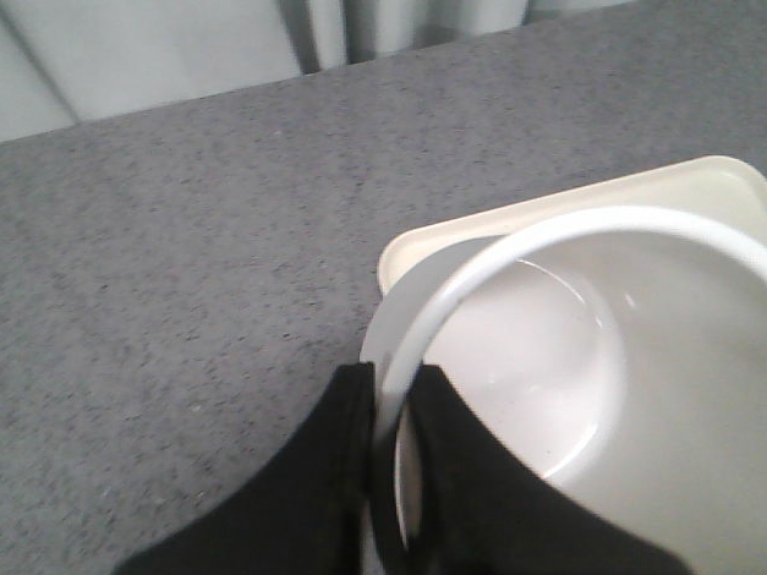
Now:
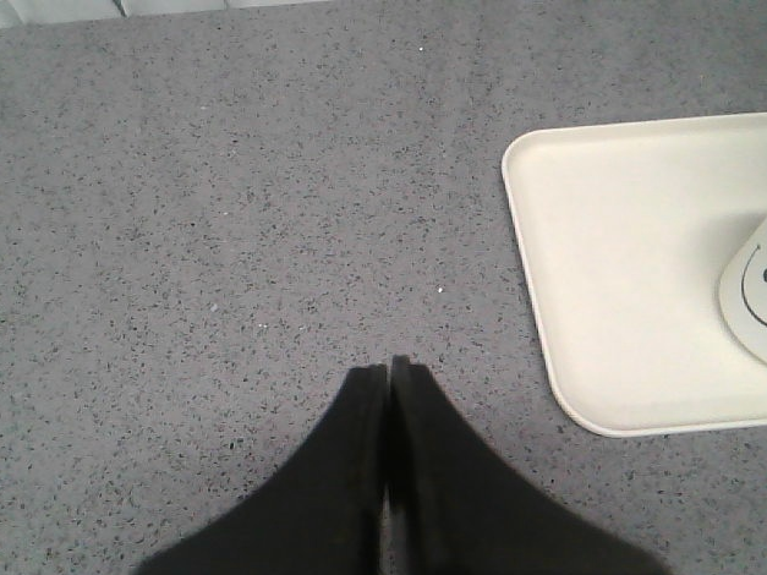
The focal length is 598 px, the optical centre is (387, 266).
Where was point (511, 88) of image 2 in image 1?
[381, 180]
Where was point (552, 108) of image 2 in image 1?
[422, 196]
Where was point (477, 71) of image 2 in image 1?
[346, 165]
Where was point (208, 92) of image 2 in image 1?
[70, 229]
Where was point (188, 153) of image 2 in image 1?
[60, 305]
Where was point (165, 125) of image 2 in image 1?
[29, 276]
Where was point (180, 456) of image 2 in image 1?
out of view
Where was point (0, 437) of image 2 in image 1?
out of view
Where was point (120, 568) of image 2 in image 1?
out of view
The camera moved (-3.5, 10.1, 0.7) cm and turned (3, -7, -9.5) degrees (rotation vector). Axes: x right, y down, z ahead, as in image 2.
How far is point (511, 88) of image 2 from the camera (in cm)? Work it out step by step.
In image 1: (381, 180)
Lens distortion: small
Corrected for the turn = (381, 180) rotated by (-3, 7, 9.5) degrees = (466, 217)
Disparity in y = 217 − 88 = 129 px
Pixels from centre = 217 − 266 = -49 px
Depth = (focal length × move down − pixels from centre × move ahead) ÷ disparity = (598 × 10.1 − (-49) × 0.7) ÷ 129 = (6039.8 − (-34.3)) ÷ 129 = 6074.1 ÷ 129 = 47.1 cm
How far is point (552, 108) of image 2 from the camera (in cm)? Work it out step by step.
In image 1: (422, 196)
Lens distortion: small
Corrected for the turn = (422, 196) rotated by (-3, 7, 9.5) degrees = (504, 240)
Disparity in y = 240 − 108 = 132 px
Pixels from centre = 240 − 266 = -26 px
Depth = (focal length × move down − pixels from centre × move ahead) ÷ disparity = (598 × 10.1 − (-26) × 0.7) ÷ 132 = (6039.8 − (-18.2)) ÷ 132 = 6058 ÷ 132 = 45.9 cm
